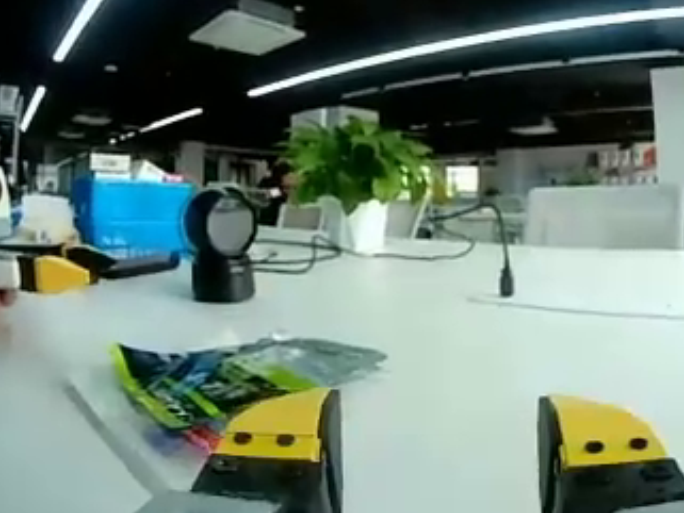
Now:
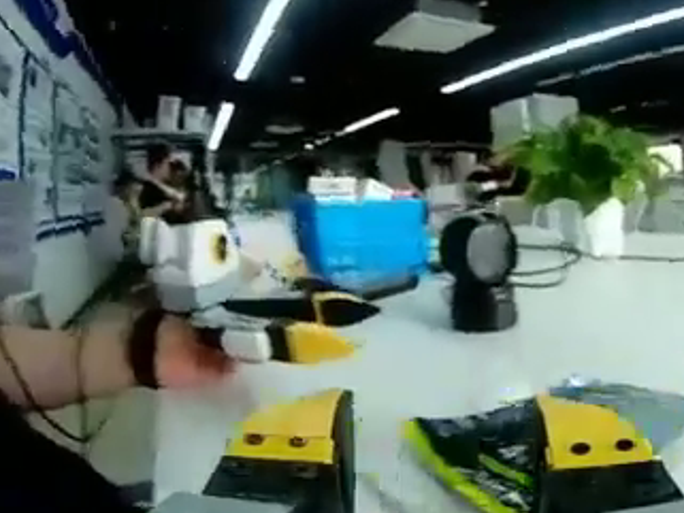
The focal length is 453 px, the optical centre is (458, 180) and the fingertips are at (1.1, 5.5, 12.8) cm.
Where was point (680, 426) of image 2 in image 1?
[350, 371]
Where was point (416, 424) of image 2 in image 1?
[119, 351]
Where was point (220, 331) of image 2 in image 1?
out of view
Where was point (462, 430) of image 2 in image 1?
[162, 363]
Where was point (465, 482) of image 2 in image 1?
[146, 394]
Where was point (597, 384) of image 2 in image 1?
[296, 340]
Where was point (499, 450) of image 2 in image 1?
[184, 374]
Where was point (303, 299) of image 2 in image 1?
[58, 245]
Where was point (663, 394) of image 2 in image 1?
[349, 348]
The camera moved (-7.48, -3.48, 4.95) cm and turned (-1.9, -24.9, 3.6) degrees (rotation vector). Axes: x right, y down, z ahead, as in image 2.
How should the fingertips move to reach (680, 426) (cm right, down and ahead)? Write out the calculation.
In image 1: (350, 371)
Lens distortion: too large to triangulate
Depth by eye ~ 22.0 cm
Right of the camera ~ 13.5 cm
Down from the camera ~ 15.0 cm
Offset = (right, down, depth) - fingertips = (13.5, 15.0, 22.0) - (1.1, 5.5, 12.8) = (12.4, 9.5, 9.2) cm
Would the fingertips close on that exact spot? no
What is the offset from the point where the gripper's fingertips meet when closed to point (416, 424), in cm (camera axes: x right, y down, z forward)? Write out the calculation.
In image 1: (119, 351)
Lens distortion: too large to triangulate
Depth by eye ~ 24.6 cm
Right of the camera ~ -2.5 cm
Down from the camera ~ 14.9 cm
Offset = (right, down, depth) - fingertips = (-2.5, 14.9, 24.6) - (1.1, 5.5, 12.8) = (-3.6, 9.4, 11.8) cm
Would the fingertips close on that exact spot? no
